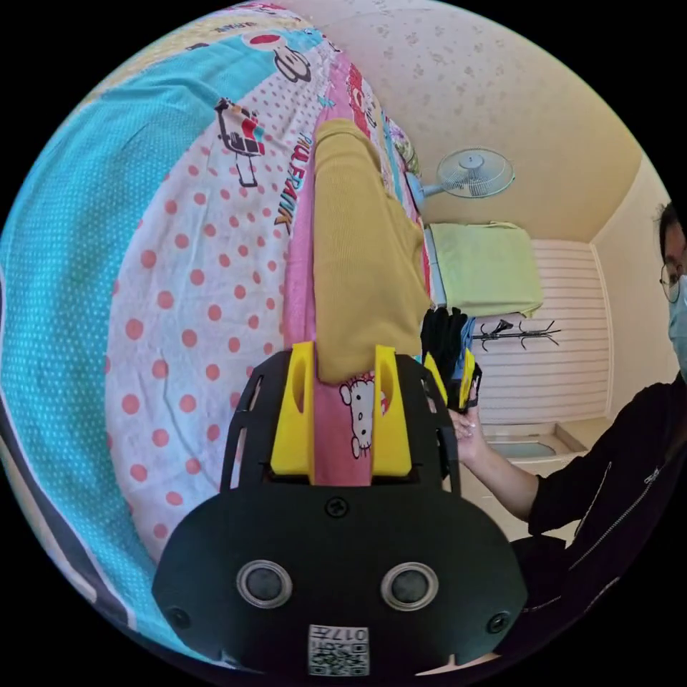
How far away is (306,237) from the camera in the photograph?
0.153m

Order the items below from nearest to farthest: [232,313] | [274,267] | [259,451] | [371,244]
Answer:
[259,451], [232,313], [274,267], [371,244]

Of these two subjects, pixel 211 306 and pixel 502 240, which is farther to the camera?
pixel 502 240

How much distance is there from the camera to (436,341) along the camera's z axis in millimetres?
594

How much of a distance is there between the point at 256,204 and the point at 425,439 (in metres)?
0.164

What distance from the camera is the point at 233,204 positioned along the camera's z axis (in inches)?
3.49

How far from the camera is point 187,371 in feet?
0.223

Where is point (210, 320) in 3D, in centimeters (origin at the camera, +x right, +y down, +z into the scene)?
(-6.1, -1.4, 8.0)

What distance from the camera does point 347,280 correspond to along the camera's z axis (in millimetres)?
154

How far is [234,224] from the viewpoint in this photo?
0.298ft

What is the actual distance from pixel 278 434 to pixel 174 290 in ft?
0.239

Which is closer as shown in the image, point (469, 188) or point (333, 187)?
point (333, 187)

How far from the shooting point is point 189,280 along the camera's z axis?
0.070m

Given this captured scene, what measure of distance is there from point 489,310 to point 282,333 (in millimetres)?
1989

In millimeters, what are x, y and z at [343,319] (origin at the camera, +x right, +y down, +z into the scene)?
(-1, -25, 151)

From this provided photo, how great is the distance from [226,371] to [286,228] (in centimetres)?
11.5

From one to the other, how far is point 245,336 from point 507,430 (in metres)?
2.468

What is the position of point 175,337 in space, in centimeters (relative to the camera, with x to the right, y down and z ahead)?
(-6.8, -0.6, 6.4)

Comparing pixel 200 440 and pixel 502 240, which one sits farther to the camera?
pixel 502 240

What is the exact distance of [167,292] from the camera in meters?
0.060

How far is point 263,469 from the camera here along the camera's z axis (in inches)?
2.35

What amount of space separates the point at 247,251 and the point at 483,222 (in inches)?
86.81

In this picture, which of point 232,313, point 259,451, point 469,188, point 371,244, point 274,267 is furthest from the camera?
point 469,188
